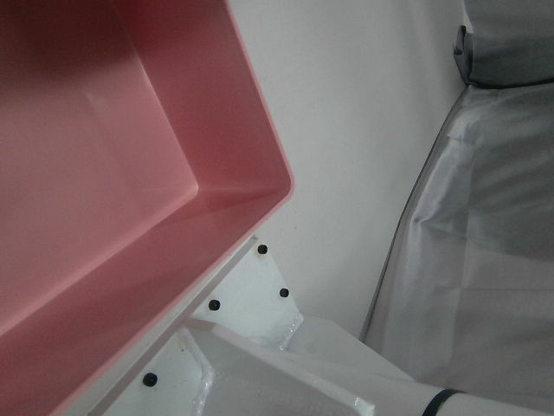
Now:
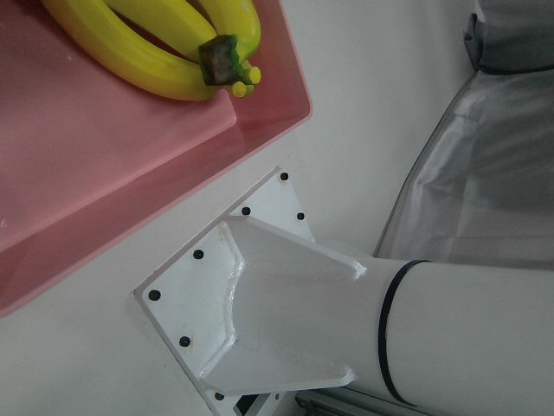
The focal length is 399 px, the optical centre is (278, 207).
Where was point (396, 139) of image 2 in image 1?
[389, 173]
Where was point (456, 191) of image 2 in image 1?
[458, 231]
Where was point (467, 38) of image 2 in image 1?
[456, 53]
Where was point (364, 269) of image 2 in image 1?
[371, 408]
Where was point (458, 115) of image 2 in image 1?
[452, 138]
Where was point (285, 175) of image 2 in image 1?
[263, 247]
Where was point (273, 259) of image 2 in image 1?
[250, 377]
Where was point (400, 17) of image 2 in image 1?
[389, 37]
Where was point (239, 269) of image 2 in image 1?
[207, 383]
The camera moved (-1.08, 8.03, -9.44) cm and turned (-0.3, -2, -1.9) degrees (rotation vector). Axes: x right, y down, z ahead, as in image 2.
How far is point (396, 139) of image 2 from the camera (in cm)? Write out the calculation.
In image 1: (389, 173)
Lens distortion: small
Corrected for the turn = (389, 173) rotated by (0.3, 2, 1.9) degrees = (405, 175)
Parallax in y = 175 − 139 = 36 px
Pixels from centre = 175 − 207 = -32 px
Depth = (focal length × move down − pixels from centre × move ahead) / parallax = (399 × 8.03 − (-32) × (-9.44)) / 36 = (3203.97 − 302.08) / 36 = 2901.89 / 36 = 80.6 cm
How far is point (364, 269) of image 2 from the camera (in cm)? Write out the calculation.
In image 1: (371, 408)
Lens distortion: small
Corrected for the turn = (371, 408) rotated by (0.3, 2, 1.9) degrees = (379, 410)
Parallax in y = 410 − 269 = 141 px
Pixels from centre = 410 − 207 = 203 px
Depth = (focal length × move down − pixels from centre × move ahead) / parallax = (399 × 8.03 − 203 × (-9.44)) / 141 = (3203.97 − (-1916.32)) / 141 = 5120.29 / 141 = 36.3 cm
